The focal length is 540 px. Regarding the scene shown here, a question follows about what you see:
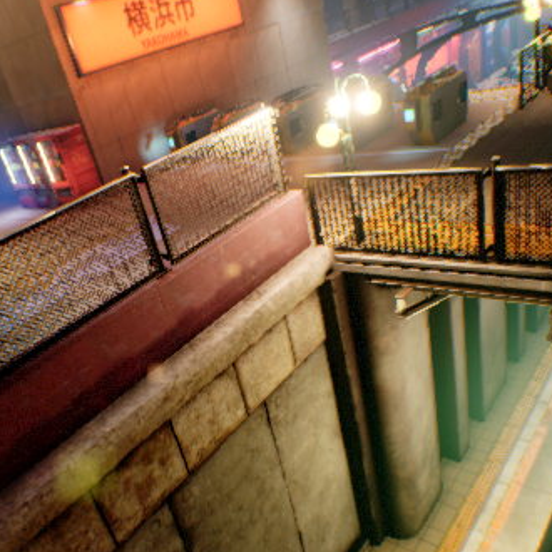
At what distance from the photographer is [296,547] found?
343 inches

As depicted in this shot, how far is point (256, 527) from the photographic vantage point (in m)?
7.77

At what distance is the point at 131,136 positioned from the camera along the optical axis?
15048 millimetres

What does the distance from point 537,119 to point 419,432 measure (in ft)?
22.2

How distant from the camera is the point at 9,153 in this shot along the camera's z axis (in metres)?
15.4

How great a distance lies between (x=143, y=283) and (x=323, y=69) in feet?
61.1

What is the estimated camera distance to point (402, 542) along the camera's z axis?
10530 mm

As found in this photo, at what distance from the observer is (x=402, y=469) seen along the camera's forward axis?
986 centimetres

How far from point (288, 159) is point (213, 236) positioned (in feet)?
24.6

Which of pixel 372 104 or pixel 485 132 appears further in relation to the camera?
pixel 485 132

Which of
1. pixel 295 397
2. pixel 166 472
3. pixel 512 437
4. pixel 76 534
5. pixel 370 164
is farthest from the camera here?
pixel 512 437

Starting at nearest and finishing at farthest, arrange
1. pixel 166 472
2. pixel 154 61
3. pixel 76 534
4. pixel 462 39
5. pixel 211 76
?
1. pixel 76 534
2. pixel 166 472
3. pixel 154 61
4. pixel 211 76
5. pixel 462 39

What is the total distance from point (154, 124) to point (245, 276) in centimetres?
1008

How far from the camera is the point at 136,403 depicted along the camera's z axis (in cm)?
550

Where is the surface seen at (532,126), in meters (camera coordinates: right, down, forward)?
(4.90, -2.87, 11.60)

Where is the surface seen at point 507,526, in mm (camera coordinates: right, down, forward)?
(4304, 4796, 10578)

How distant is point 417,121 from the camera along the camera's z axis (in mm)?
11722

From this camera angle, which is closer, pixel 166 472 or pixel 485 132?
pixel 166 472

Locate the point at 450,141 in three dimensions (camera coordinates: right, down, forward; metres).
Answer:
(3.49, -2.72, 11.97)

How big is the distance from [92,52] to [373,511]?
12572mm

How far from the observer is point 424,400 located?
33.1 ft

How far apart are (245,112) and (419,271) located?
9.37 metres

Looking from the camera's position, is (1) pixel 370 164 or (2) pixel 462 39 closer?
(1) pixel 370 164
